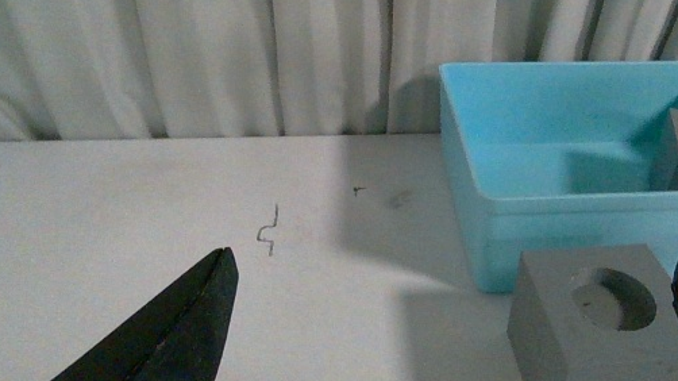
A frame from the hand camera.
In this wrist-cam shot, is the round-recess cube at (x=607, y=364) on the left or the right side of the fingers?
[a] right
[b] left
[a]
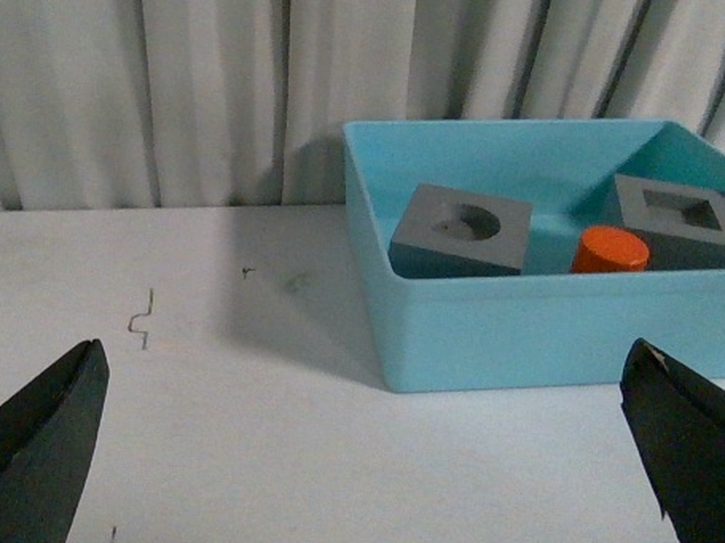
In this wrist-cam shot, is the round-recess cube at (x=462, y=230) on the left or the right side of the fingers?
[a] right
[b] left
[a]
